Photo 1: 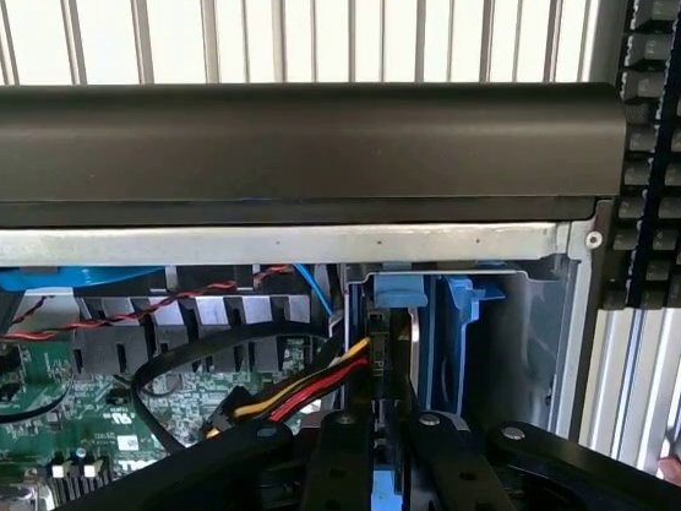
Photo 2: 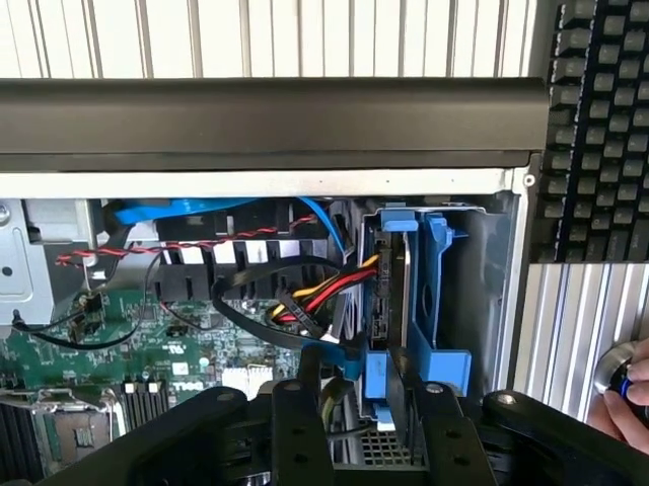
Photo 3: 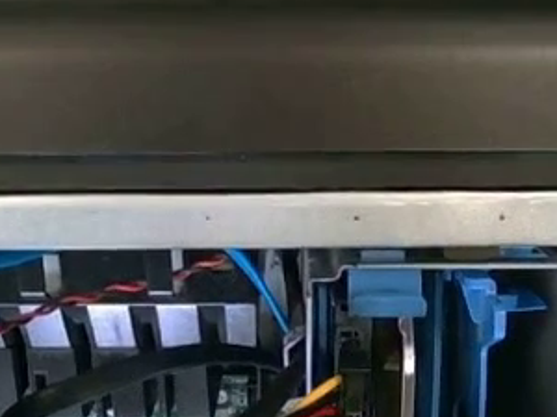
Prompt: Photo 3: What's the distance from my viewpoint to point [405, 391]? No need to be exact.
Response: 17 cm

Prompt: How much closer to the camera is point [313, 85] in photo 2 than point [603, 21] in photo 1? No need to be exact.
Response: 12 cm

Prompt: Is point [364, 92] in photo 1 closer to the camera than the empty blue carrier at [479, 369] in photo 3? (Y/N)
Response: Y

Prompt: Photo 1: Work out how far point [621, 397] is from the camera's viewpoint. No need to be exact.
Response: 36 cm

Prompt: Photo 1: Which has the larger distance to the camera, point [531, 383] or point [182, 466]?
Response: point [531, 383]

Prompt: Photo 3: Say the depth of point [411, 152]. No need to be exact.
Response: 14 cm

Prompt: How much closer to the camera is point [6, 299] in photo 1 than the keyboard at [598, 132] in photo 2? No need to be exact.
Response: 13 cm

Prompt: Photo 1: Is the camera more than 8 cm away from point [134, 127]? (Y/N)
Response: Y

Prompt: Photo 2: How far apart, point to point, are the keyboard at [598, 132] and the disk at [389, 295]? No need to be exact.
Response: 23 cm

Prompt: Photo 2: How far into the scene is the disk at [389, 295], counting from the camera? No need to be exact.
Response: 20 cm

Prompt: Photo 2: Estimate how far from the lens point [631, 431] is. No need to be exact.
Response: 36 cm

